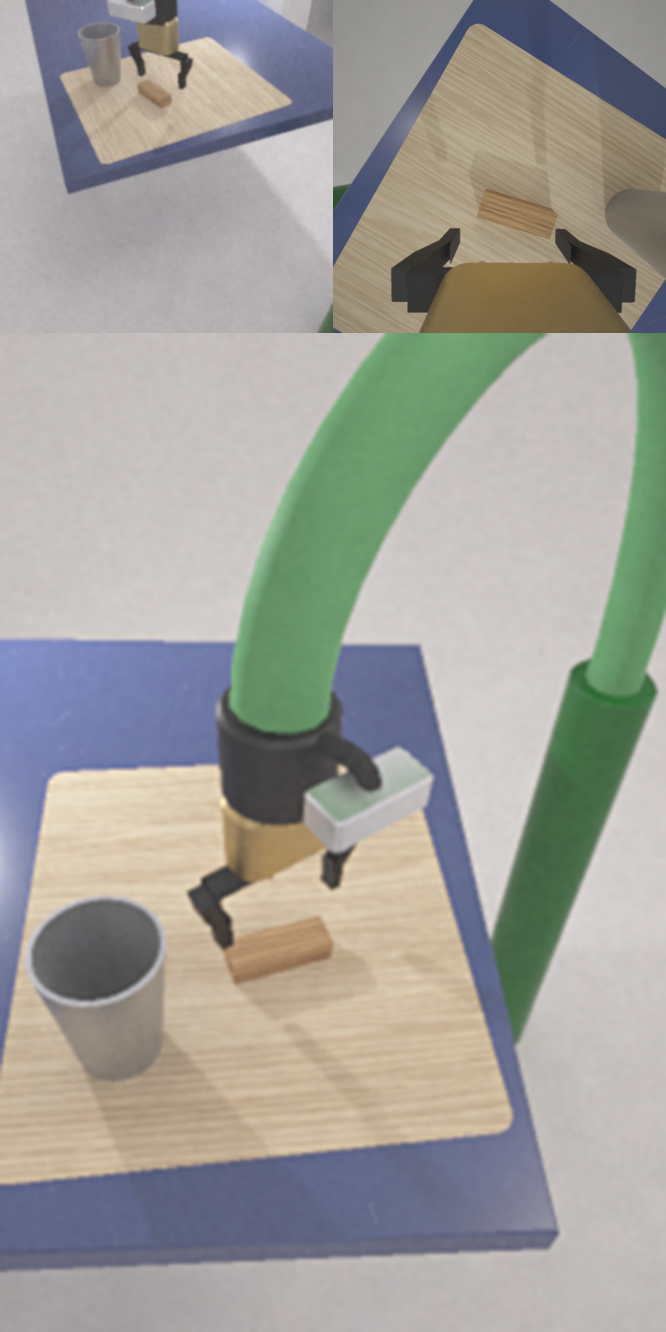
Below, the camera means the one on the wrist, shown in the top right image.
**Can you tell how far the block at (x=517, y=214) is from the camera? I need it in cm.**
16

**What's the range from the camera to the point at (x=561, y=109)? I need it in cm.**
17

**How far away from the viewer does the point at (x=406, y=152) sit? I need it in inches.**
7

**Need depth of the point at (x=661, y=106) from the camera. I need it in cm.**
17

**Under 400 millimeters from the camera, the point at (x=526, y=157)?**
yes

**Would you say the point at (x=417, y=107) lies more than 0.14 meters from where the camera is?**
yes

